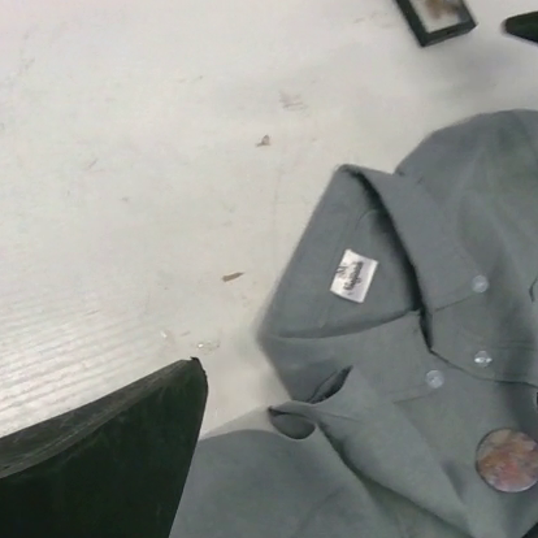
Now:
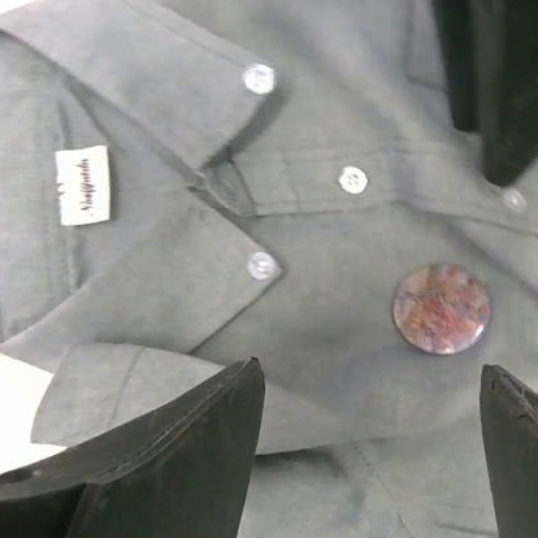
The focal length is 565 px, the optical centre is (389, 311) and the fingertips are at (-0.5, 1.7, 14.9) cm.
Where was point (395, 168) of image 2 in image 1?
[514, 359]
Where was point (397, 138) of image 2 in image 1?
[524, 341]
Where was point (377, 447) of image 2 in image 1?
[435, 533]
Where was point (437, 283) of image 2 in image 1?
[511, 442]
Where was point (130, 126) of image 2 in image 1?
[397, 261]
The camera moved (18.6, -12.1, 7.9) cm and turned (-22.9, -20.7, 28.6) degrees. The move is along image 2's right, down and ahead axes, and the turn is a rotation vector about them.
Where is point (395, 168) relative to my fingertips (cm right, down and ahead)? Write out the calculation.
In image 1: (514, 359)
Lens distortion: small
Without the rotation = (514, 359) rotated by (22.9, 20.7, -28.6) degrees = (718, -23)
Shift in x = 718 - 395 = 323 px
Pixels from centre = 718 - 389 = 329 px
Depth = (focal length × move right - pixels from centre × move ahead) / shift = (565 × 18.6 - 329 × 7.9) / 323 = (10509 - 2599.1) / 323 = 7909.9 / 323 = 24.5 cm
Right of the camera = (x - centre x) × depth / focal length = (395 - 389) × 24.5 / 565 = 0.3 cm
Down from the camera = (y - centre y) × depth / focal length = (168 - 311) × 24.5 / 565 = -6.2 cm
From the fingertips = (right, down, depth) - fingertips = (0.3, -6.2, 24.5) - (-0.5, 1.7, 14.9) = (0.8, -7.9, 9.6) cm
If I closed now, would that point be between the fingertips? no
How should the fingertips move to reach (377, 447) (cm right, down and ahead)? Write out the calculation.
In image 1: (435, 533)
Lens distortion: small
Without the rotation = (435, 533) rotated by (22.9, 20.7, -28.6) degrees = (695, 211)
Shift in x = 695 - 377 = 318 px
Pixels from centre = 695 - 389 = 306 px
Depth = (focal length × move right - pixels from centre × move ahead) / shift = (565 × 18.6 - 306 × 7.9) / 318 = (10509 - 2417.4) / 318 = 8091.6 / 318 = 25.4 cm
Right of the camera = (x - centre x) × depth / focal length = (377 - 389) × 25.4 / 565 = -0.5 cm
Down from the camera = (y - centre y) × depth / focal length = (447 - 311) × 25.4 / 565 = 6.1 cm
From the fingertips = (right, down, depth) - fingertips = (-0.5, 6.1, 25.4) - (-0.5, 1.7, 14.9) = (0.0, 4.4, 10.5) cm
If I closed now, would that point be between the fingertips? no
